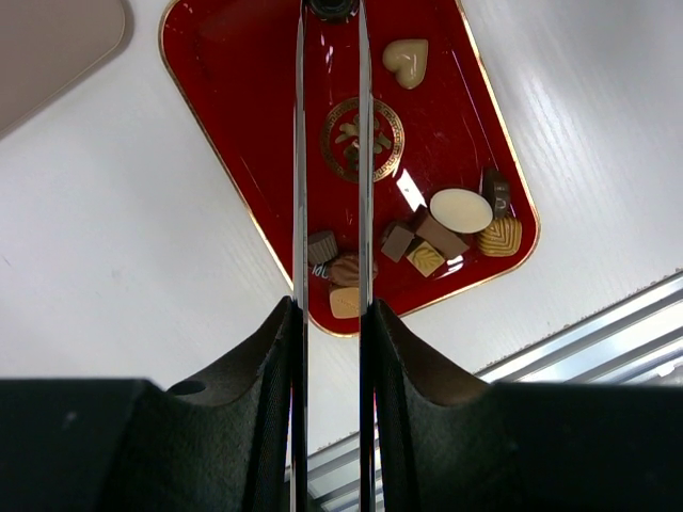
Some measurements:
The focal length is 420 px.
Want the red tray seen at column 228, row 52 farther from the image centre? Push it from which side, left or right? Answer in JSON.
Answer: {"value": "right"}
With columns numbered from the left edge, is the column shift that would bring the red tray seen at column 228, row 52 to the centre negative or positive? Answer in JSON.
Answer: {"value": "positive"}
